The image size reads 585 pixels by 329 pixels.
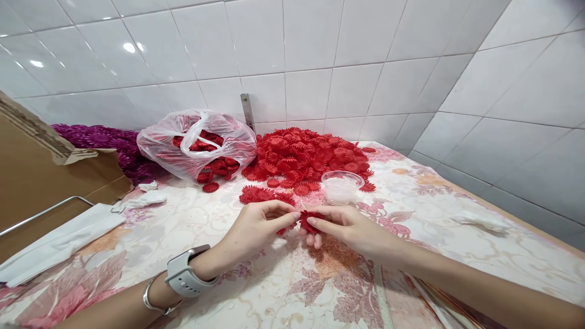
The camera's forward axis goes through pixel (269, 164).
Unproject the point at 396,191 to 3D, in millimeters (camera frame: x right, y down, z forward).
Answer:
(273, 76, 311)

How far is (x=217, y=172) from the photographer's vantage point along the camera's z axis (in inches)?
15.47

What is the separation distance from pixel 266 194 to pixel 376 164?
1.141 ft

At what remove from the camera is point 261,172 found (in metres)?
0.39

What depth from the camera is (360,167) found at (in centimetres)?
37.3

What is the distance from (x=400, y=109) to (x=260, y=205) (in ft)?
2.21

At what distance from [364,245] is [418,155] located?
2.354 feet

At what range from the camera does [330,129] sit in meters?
0.59

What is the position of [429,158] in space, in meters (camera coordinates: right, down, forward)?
(0.626, -0.036, 0.566)

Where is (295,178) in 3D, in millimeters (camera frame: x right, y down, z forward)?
(60, 42, 341)

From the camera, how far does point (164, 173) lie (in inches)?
17.87

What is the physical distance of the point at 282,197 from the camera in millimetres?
302

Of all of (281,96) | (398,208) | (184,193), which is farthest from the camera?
(281,96)

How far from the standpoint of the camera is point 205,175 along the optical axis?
1.292ft

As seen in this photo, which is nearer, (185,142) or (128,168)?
(185,142)

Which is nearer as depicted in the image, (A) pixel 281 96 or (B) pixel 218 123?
(B) pixel 218 123

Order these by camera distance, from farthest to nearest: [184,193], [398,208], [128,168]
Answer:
[128,168] → [184,193] → [398,208]

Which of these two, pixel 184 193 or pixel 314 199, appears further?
pixel 184 193

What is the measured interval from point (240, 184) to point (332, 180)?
8.70 inches

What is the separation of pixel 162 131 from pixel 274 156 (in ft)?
0.98

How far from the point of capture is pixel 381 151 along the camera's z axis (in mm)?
497

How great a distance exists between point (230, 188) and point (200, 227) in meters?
0.13

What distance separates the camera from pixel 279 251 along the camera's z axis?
213mm
